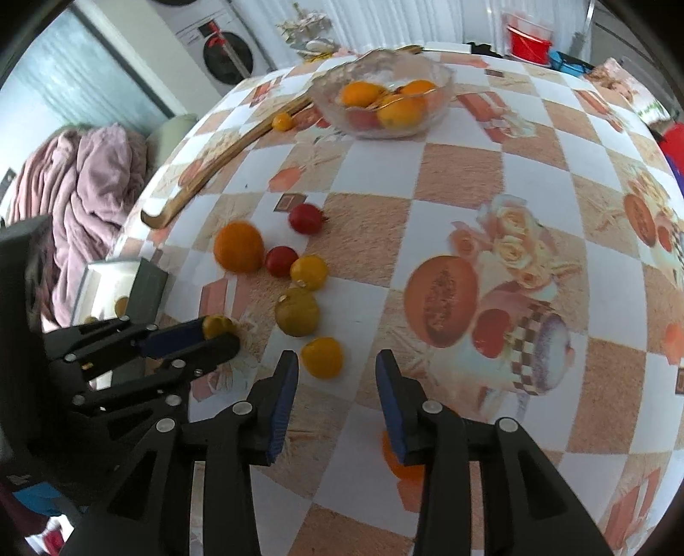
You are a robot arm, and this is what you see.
How far away does the spot at (370,202) sit from the point where this was shot? I need it in centimeters.
17.6
Kindly provide the distance between the spot at (368,431) and the green sofa near (170,128). I need it in centimeters.
99.1
Tell me how much more distant the spot at (241,258) is than the spot at (309,395). I need it in centimeters.
2.8
How far back from the lens is the spot at (475,150)? I need it in centimeters.
16.4
